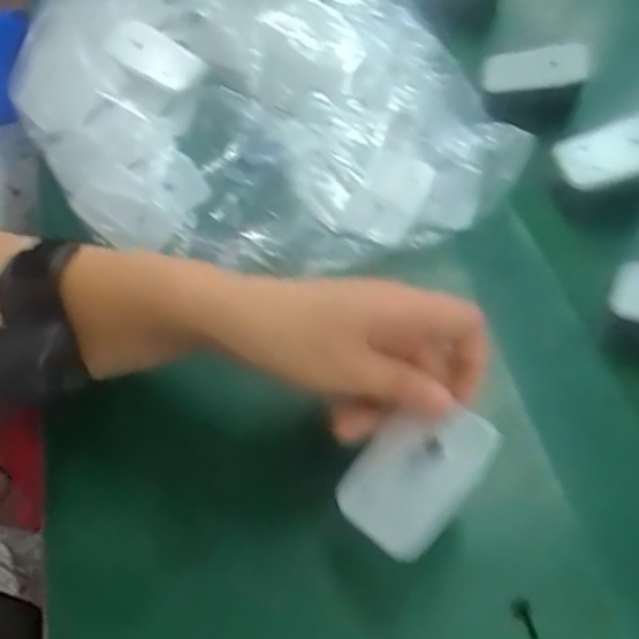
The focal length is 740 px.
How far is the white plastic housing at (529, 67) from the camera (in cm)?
51.9
